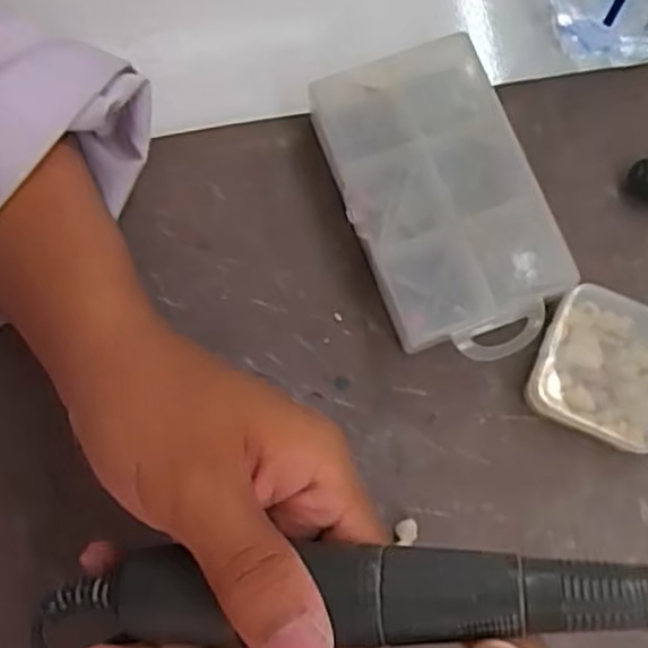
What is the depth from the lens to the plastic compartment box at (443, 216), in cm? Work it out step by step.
Edges: (384, 56), (508, 354)
True size parallel to the image plane ≈ 13.3 cm
Size in pixels = sqrt((508 - 384)^2 + (354 - 56)^2) = 323 px
Focal length ≈ 800 px
Depth = focal length * true size / size in pixels = 800 * 13.3 / 323 = 32.9 cm
